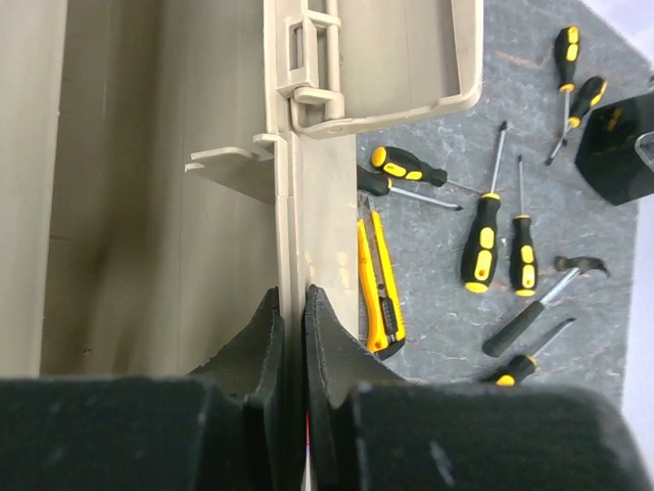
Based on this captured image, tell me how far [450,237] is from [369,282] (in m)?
0.117

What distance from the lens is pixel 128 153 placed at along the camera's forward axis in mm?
224

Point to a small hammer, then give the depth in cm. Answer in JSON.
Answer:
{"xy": [544, 297], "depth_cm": 46.9}

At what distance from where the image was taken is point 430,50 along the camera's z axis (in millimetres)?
124

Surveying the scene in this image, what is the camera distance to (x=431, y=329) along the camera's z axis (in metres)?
0.420

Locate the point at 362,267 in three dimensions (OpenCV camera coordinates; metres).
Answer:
(0.029, 0.019, 0.377)

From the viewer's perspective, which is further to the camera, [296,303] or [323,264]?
[323,264]

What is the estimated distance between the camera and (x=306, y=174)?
0.461ft

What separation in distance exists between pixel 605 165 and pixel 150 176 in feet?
1.741

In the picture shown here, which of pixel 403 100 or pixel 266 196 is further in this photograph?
pixel 266 196

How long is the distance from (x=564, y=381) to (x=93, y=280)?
19.40 inches

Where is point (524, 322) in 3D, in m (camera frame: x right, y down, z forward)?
(0.196, 0.077, 0.451)

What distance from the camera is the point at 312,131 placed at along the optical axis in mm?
130

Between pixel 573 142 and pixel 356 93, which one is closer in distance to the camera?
pixel 356 93

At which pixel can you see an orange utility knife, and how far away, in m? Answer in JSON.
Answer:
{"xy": [379, 286], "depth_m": 0.383}

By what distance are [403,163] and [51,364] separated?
0.309 m

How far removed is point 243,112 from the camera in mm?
202

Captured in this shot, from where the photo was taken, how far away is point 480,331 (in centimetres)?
44.9

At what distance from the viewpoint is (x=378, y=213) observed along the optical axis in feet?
1.335
